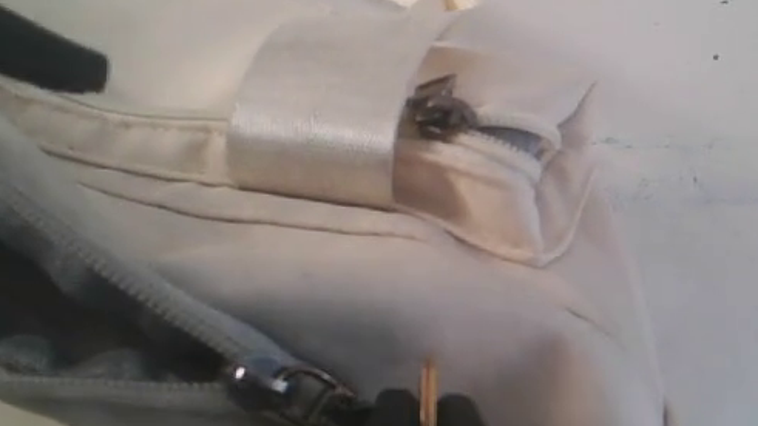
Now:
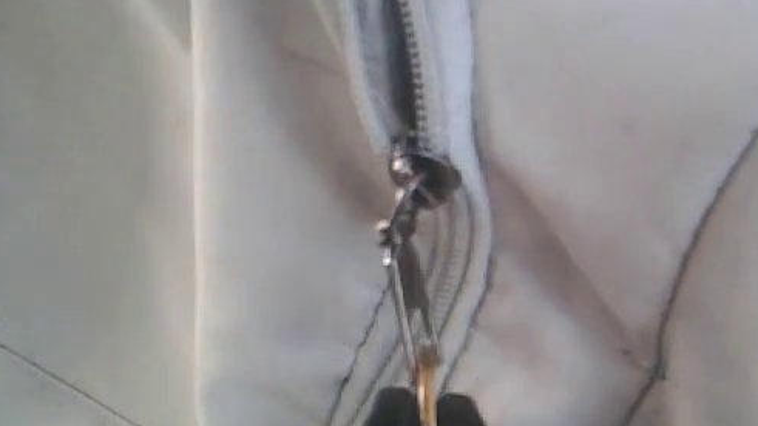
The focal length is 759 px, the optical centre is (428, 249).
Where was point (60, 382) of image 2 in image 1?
out of view
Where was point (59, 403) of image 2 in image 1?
out of view
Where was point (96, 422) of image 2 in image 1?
out of view
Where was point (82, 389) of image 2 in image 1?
out of view
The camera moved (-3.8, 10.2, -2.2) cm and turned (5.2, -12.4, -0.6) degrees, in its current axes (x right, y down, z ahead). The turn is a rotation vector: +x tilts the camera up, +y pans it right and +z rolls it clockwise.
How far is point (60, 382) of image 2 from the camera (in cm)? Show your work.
Same point in image 1: out of view, so can't triangulate
Depth ≈ 28.4 cm
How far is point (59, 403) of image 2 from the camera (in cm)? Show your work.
Same point in image 1: out of view, so can't triangulate
Depth ≈ 28.5 cm
